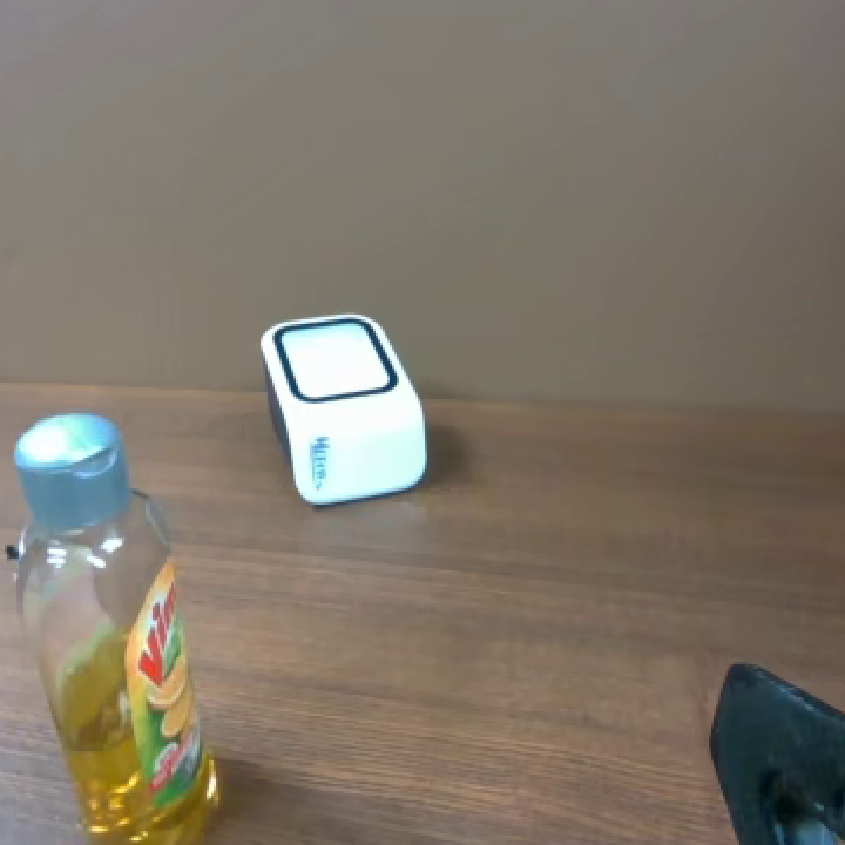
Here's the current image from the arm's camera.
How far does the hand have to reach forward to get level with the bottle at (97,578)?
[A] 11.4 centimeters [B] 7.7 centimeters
[A] 11.4 centimeters
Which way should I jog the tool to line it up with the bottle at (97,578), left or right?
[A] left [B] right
[A] left
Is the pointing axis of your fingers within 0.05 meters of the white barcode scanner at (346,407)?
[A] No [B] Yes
[A] No
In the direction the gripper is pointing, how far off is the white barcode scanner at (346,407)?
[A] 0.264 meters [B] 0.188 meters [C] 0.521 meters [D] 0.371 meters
[D] 0.371 meters
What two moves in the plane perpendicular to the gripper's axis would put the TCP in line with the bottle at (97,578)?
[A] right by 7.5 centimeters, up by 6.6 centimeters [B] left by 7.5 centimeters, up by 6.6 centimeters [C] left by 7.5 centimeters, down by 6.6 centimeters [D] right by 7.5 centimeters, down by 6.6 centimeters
[C] left by 7.5 centimeters, down by 6.6 centimeters
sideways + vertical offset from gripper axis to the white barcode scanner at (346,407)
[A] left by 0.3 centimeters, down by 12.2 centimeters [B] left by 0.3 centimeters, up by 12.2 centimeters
[A] left by 0.3 centimeters, down by 12.2 centimeters
